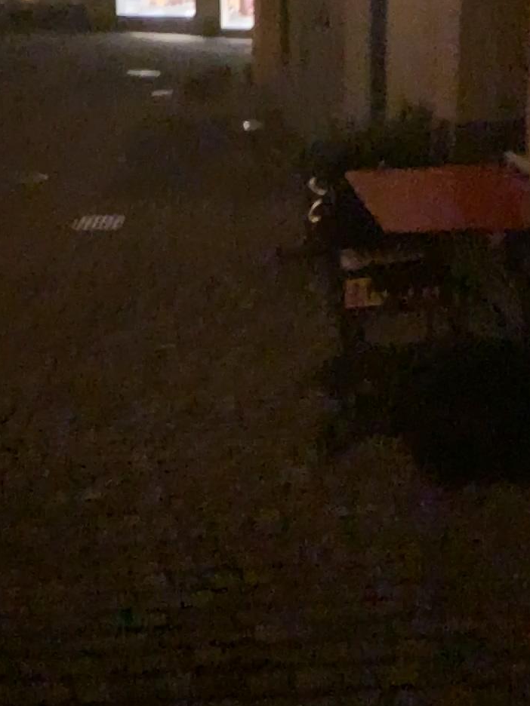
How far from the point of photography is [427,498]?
4.02m

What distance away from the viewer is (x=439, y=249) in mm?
4629

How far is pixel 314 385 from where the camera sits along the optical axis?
5.04m

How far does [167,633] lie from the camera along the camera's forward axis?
3.19 meters

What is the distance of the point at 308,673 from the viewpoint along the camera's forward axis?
300 cm

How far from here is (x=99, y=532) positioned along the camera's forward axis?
3.81 meters

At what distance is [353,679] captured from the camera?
2.98m

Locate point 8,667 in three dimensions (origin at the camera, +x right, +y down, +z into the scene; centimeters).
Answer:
(-63, 76, 303)

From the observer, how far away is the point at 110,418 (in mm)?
4715

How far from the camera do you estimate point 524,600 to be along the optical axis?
333 centimetres

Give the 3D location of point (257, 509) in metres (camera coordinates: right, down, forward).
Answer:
(-0.03, 0.49, 3.96)
